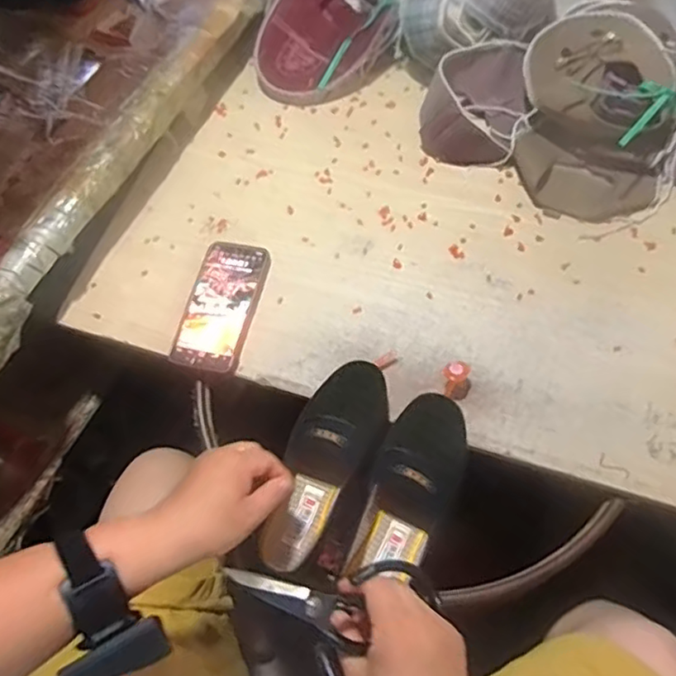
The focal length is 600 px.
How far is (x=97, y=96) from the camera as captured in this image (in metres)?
0.77

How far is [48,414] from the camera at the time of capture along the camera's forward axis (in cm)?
84.8

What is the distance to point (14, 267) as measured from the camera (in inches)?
25.82

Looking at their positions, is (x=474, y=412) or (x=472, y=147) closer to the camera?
(x=474, y=412)

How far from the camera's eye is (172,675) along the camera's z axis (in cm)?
55.6

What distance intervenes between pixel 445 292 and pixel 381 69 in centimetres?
38.4

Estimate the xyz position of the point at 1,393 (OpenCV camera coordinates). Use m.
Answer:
(-0.446, 0.074, 0.799)

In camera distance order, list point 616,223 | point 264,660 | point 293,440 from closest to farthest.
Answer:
point 293,440
point 616,223
point 264,660

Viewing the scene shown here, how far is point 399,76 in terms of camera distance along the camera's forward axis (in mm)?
867

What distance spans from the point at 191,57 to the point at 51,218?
28.9 centimetres

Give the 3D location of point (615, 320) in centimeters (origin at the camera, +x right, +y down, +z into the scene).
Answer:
(31.1, -2.0, 67.7)

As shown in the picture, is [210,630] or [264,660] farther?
[264,660]

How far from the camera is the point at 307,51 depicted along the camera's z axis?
864 millimetres

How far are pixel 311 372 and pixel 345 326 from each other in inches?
2.71

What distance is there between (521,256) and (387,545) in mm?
369

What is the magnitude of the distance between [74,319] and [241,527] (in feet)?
1.32

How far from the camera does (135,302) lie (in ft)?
2.45

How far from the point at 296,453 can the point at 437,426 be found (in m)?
0.14

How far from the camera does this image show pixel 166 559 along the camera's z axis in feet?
1.44

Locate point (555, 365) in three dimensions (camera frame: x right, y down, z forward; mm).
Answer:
(236, 30, 656)

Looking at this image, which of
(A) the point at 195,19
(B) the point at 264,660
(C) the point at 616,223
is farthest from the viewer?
(B) the point at 264,660

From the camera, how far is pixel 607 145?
718 mm

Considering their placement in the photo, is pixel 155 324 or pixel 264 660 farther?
pixel 264 660
